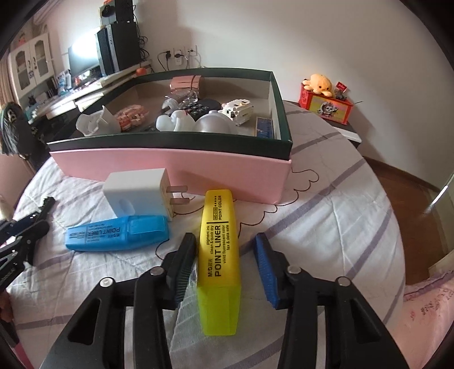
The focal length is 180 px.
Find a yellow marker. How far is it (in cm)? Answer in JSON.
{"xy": [218, 255], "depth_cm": 9.6}
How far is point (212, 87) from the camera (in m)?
0.272
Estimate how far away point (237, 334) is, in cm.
7.6
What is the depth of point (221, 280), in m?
0.084
